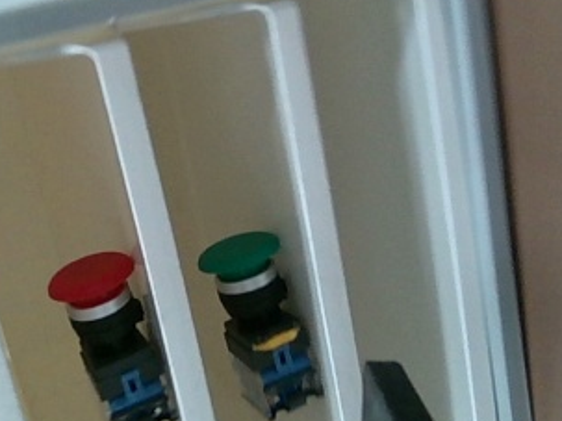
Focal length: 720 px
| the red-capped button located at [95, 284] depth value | 304 mm |
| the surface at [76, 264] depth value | 317 mm |
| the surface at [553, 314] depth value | 321 mm |
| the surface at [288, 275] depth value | 335 mm |
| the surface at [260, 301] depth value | 328 mm |
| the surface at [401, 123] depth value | 321 mm |
